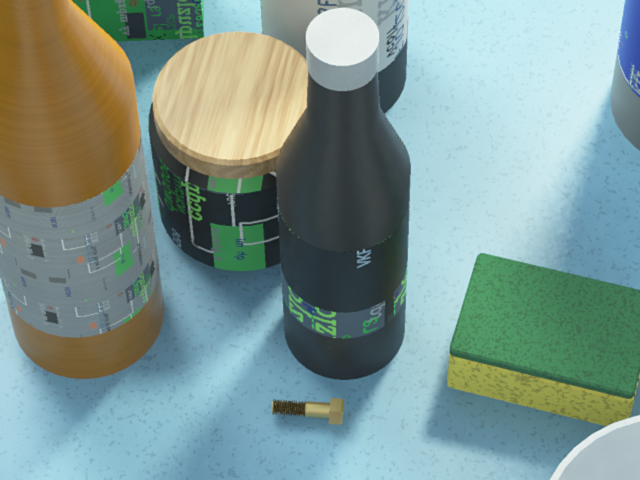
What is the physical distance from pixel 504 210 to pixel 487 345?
0.110 meters

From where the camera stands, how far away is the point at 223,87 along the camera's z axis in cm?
107.1

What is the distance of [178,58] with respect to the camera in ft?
3.545

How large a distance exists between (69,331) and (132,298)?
34 mm

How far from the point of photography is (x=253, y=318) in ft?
3.644

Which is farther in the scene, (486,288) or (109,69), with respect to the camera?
(486,288)

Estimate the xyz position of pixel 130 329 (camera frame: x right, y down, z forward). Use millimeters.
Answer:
(-91, 43, 1072)

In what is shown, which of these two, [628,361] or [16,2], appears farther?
[628,361]

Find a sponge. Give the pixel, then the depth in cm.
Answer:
[547,341], 105.8 cm

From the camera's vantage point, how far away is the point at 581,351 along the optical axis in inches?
41.52

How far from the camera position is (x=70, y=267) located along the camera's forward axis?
100.8 centimetres

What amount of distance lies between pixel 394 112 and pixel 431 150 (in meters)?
0.031

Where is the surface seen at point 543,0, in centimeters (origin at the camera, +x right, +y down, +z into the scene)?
(12.2, -13.1, 121.9)

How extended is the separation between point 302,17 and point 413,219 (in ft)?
0.398

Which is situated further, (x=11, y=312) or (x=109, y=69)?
(x=11, y=312)

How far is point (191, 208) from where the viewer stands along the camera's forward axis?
108.3cm

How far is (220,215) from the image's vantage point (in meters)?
1.078

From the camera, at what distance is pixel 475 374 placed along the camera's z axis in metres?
1.068

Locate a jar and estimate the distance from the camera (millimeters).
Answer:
[225, 145], 1052 millimeters
